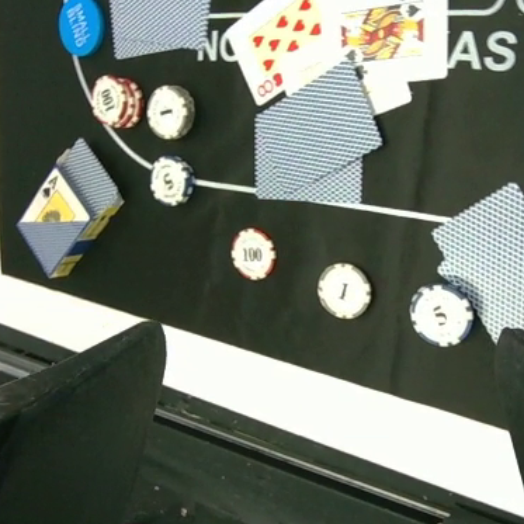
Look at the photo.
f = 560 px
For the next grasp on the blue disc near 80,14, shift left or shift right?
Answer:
Left
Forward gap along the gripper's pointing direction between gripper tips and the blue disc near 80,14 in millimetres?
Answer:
381 mm
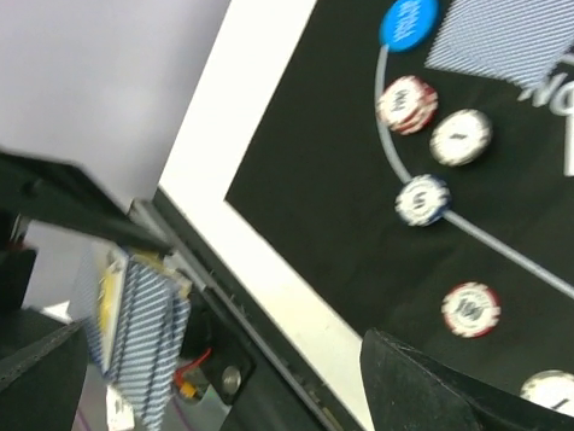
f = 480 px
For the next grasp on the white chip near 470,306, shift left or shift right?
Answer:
Right
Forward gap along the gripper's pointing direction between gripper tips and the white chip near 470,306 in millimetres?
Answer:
126 mm
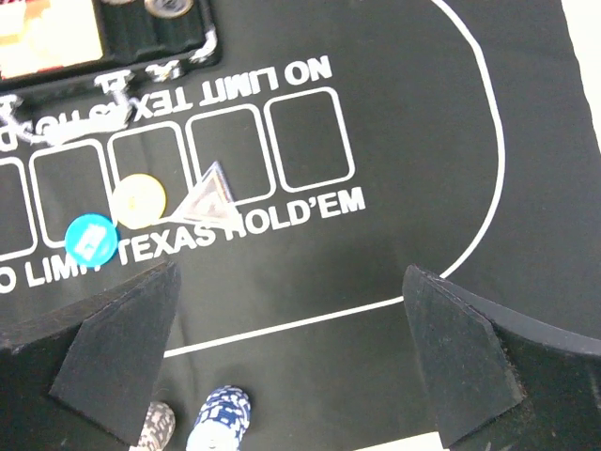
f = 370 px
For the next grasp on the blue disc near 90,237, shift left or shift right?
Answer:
Left
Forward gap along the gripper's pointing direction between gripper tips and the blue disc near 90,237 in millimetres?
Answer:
137 mm
